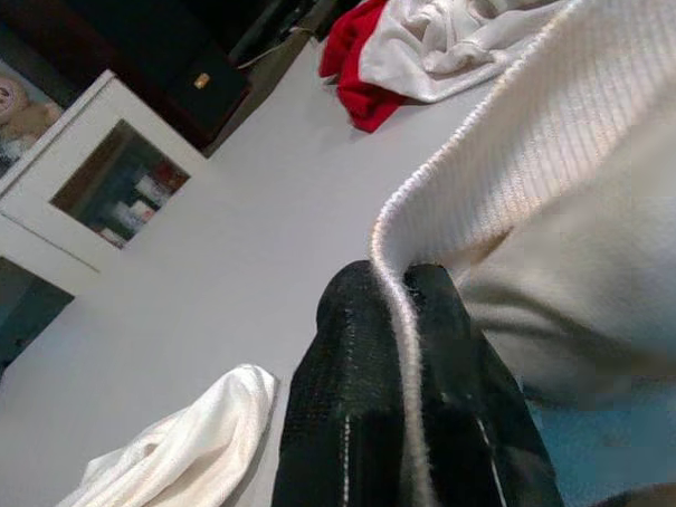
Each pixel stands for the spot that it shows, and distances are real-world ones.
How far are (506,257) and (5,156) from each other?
1.074 meters

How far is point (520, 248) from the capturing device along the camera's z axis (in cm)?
8.5

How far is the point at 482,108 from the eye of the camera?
0.246 feet

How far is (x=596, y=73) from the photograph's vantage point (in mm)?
75

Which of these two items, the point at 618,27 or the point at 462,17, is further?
the point at 462,17

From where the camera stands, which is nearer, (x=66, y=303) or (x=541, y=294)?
(x=541, y=294)

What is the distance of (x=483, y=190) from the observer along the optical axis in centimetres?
8.2

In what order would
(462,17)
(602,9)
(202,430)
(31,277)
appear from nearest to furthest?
(602,9), (202,430), (462,17), (31,277)

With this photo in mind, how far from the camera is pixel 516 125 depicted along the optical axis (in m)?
0.078

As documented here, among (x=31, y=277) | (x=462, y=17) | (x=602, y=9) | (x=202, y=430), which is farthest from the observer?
(x=31, y=277)

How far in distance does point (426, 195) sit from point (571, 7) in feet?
0.125

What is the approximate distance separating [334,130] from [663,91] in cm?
43.4

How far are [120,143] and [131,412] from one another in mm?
848

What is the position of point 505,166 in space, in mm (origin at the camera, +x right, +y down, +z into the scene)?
(31, -16, 82)

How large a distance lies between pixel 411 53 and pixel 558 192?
35.0cm

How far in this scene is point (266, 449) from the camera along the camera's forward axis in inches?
10.07

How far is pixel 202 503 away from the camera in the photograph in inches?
9.34

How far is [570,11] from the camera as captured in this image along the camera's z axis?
0.072 meters

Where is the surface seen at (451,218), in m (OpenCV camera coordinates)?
(0.020, -0.006, 0.081)

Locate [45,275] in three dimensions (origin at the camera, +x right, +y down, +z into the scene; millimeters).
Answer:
(-580, 43, 906)

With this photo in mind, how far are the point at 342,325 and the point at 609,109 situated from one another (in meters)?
0.060

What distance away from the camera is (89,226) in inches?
40.25

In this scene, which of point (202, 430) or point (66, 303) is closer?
point (202, 430)
